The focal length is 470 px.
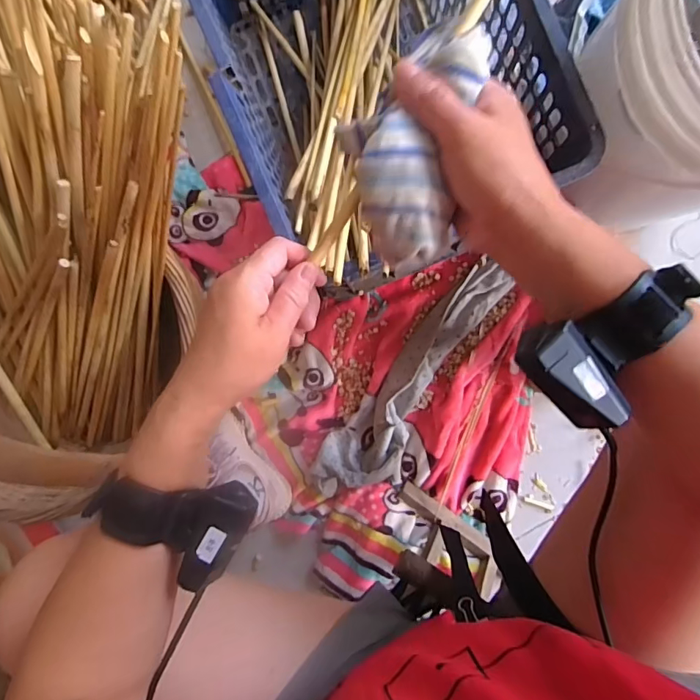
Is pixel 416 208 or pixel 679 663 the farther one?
pixel 679 663

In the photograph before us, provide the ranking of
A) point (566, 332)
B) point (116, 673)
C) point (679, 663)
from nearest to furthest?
point (566, 332) < point (116, 673) < point (679, 663)

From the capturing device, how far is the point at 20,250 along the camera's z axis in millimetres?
518

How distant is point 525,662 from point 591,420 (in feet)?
0.536

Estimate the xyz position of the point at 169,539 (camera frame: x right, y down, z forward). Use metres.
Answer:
(-0.119, 0.126, 0.312)

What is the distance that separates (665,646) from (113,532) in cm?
41.4

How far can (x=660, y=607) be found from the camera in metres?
0.356

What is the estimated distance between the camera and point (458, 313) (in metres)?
0.742

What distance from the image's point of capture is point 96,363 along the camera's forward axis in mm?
619

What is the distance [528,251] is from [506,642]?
10.24 inches

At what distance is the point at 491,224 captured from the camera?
27.6cm

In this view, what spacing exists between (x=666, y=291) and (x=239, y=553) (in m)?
0.776

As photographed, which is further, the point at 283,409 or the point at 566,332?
the point at 283,409

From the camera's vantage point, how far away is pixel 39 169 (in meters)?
0.458

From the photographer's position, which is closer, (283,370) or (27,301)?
(27,301)

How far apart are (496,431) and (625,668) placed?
0.532m

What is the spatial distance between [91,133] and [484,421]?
25.17 inches

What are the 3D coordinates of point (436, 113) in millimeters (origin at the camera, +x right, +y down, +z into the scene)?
(48, -132, 263)

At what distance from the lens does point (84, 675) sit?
293mm

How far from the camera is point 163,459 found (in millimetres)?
299

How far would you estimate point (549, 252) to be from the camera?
0.265 metres

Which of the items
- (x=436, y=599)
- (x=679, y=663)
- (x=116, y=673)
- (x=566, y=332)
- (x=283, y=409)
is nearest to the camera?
(x=566, y=332)

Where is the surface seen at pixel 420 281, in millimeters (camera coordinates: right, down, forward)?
(115, -112, 768)
